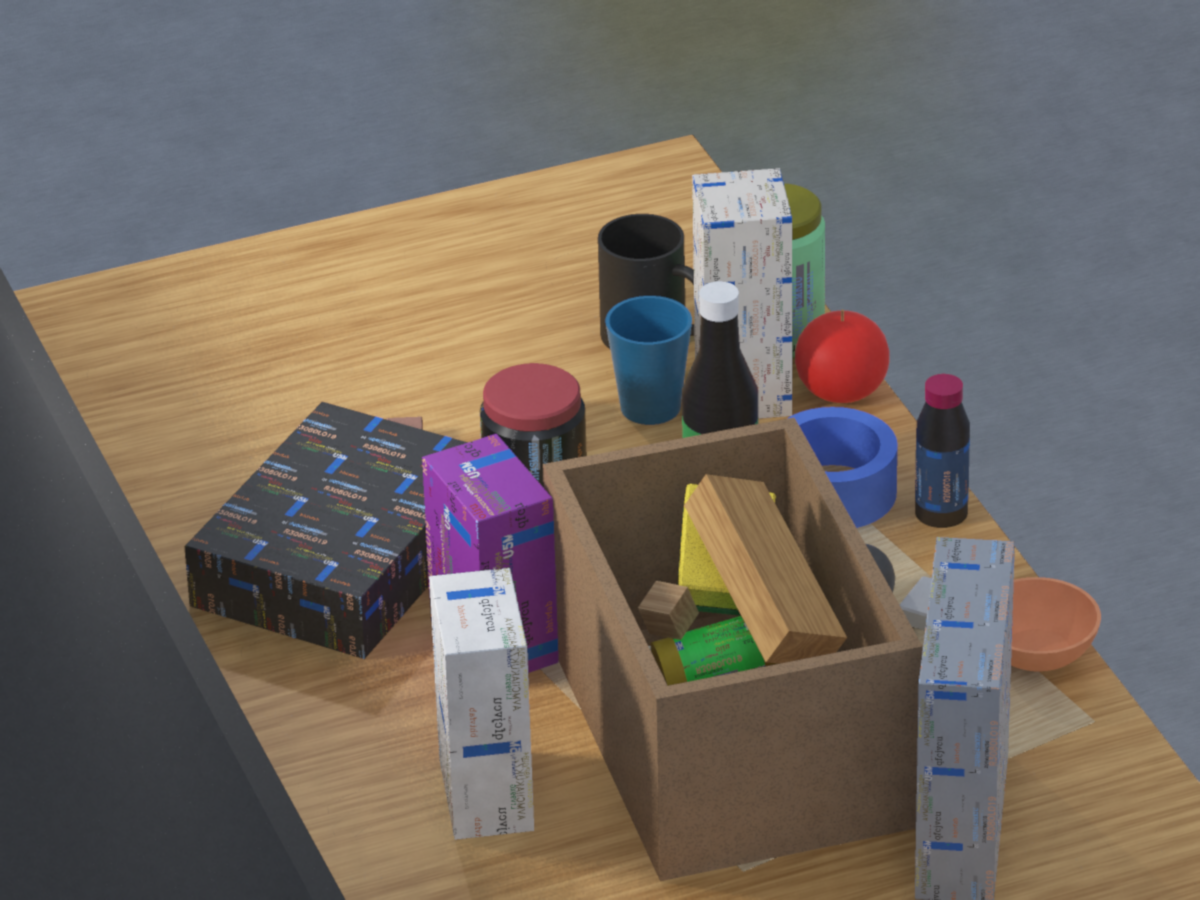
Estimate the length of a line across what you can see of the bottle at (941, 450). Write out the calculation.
Actual size ≈ 4.2 cm
Endpoints: (916, 450), (969, 451)
Apparent size = √((969 - 916)² + (451 - 450)²) = 53 px
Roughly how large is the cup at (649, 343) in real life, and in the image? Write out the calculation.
Actual size ≈ 10.5 cm
Endpoints: (649, 296), (649, 424)
Apparent size = 424 - 296 = 128 px
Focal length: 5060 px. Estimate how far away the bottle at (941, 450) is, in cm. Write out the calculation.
Distance from the camera = focal length · actual size / apparent size = 5060 · 4.2 / 53 = 401.0 cm
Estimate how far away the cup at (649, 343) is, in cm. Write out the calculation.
Distance from the camera = focal length · actual size / apparent size = 5060 · 10.5 / 128 = 415.1 cm
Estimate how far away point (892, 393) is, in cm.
419.8
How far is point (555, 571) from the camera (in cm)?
386.4
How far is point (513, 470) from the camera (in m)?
3.850
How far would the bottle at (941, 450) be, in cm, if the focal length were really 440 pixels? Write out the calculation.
Distance from the camera = focal length · actual size / apparent size = 440 · 4.2 / 53 = 34.9 cm
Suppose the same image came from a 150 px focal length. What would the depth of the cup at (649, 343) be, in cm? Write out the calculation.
Distance from the camera = focal length · actual size / apparent size = 150 · 10.5 / 128 = 12.3 cm
